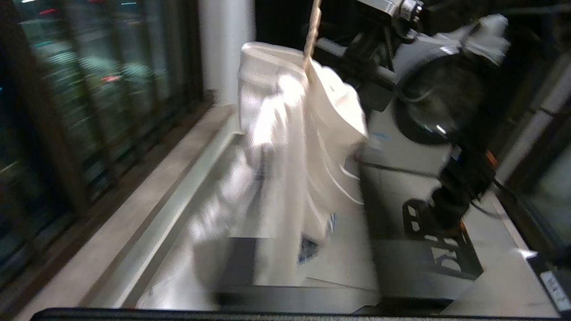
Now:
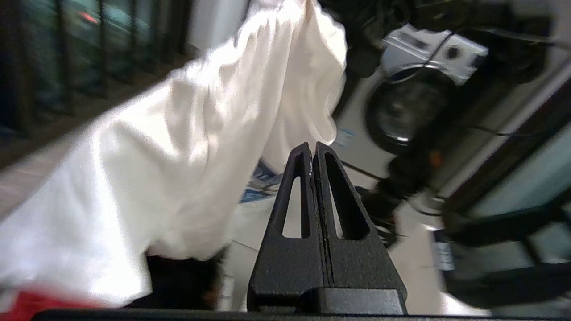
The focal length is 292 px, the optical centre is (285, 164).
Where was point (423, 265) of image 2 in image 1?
[530, 299]
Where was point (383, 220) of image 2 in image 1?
[449, 230]
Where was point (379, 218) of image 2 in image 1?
[445, 230]
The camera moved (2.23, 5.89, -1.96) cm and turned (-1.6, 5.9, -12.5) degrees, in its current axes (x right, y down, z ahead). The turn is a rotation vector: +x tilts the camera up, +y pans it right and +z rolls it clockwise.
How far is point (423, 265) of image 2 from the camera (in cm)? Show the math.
In image 1: (530, 299)
Lens distortion: small
Without the rotation = (530, 299) rotated by (1.6, -5.9, 12.5) degrees = (450, 323)
Disparity in y = 323 - 265 = 58 px
Pixels from centre = 323 - 164 = 159 px
Depth = (focal length * move down - pixels from centre * move ahead) / disparity = (292 * 5.89 - 159 * (-1.96)) / 58 = (1719.88 - (-311.64)) / 58 = 2031.52 / 58 = 35.0 cm
